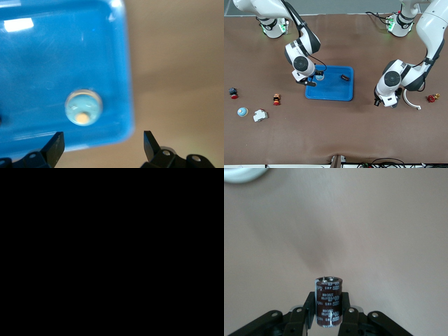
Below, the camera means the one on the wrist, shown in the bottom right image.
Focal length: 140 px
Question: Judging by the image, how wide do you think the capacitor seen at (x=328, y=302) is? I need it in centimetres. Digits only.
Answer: 2.6

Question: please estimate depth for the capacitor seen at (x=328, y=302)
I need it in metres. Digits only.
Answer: 0.131

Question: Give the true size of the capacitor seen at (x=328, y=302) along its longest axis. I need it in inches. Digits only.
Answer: 1.9

